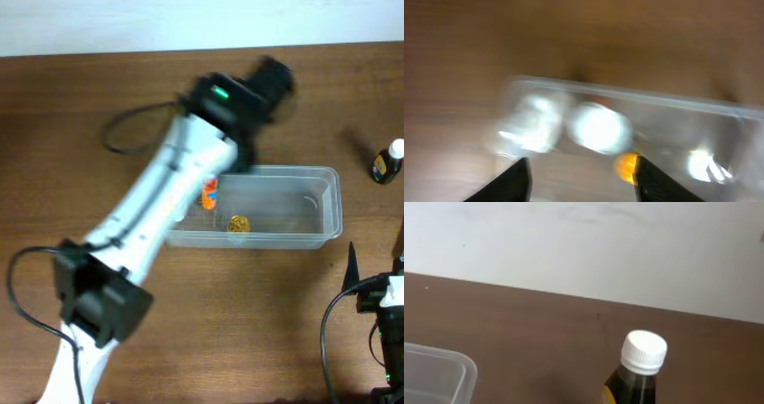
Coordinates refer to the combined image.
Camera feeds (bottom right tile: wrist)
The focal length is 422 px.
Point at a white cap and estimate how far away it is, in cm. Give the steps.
Pixel: (644, 353)
Edges: (623, 346), (663, 359)
Apparent span = sqrt((663 - 623)**2 + (359 - 346)**2) = 42 px
Actual span ~ 2.9 cm
Distance from the camera = focal length * actual span / apparent span = 422 * 2.9 / 42 = 29.1 cm
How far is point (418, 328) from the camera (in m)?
0.49
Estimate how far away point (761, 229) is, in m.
0.61
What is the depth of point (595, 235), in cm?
60.6
